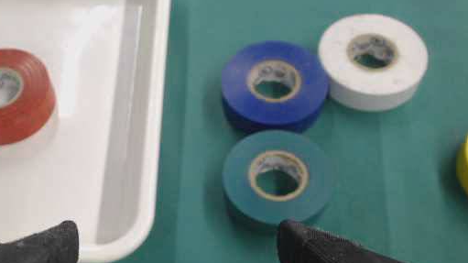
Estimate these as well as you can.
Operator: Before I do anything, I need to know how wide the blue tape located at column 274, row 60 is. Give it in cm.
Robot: About 7 cm.
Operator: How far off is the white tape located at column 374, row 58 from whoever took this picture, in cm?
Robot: I'd say 43 cm.
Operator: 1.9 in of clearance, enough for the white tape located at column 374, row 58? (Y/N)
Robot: N
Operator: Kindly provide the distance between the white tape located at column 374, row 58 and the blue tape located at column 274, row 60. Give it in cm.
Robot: Estimated: 8 cm.
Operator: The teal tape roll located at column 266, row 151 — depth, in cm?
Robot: About 38 cm from the camera.
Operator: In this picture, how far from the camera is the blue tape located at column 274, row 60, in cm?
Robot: Looks like 42 cm.
